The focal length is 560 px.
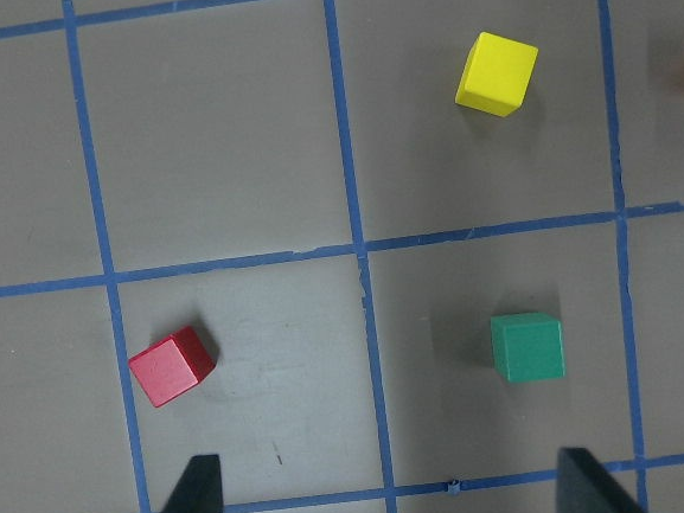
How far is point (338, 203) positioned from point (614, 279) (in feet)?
0.860

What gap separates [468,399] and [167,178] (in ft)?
1.140

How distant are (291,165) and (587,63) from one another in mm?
277

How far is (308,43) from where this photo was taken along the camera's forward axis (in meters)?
0.491

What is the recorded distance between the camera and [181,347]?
47.7cm

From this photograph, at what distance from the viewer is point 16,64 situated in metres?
0.500

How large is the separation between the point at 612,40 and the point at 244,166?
34.2 centimetres

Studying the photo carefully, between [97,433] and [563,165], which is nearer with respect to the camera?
[563,165]

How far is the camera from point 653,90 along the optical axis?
0.486 m

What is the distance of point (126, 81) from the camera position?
0.499 meters

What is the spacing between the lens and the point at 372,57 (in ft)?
1.612

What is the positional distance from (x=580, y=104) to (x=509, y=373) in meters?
0.245

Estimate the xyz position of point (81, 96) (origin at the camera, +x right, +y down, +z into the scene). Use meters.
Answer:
(-0.234, -0.144, 0.502)

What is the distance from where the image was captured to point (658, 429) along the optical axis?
51.9 centimetres

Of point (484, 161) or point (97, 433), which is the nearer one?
point (484, 161)

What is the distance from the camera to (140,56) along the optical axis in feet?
1.628

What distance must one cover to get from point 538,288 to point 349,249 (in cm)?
17.8

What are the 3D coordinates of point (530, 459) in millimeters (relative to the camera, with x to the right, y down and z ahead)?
(180, 194, 525)

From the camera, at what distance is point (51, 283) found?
0.522 m

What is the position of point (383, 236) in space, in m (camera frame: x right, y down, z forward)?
(0.038, -0.018, 0.509)

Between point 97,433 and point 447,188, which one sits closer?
point 447,188
